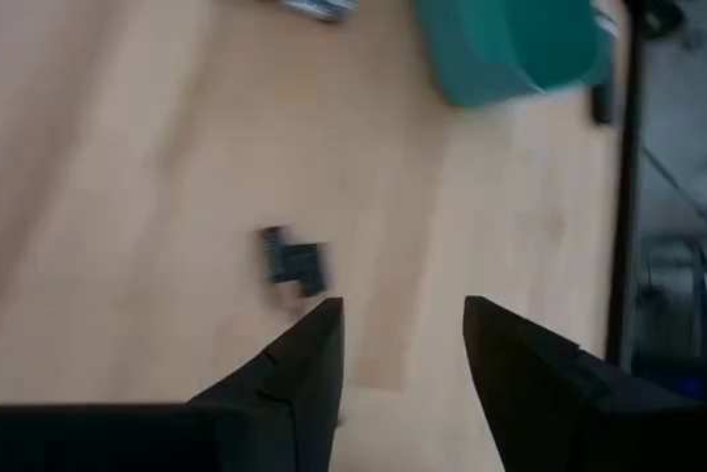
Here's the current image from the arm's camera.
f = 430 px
For the TCP to aim directly at the teal bin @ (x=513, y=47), the required in-plane correction is 0.137 meters to the right and 0.086 meters up.
Only counting the approach direction, the teal bin is forward of the fingertip plane by 0.354 meters.
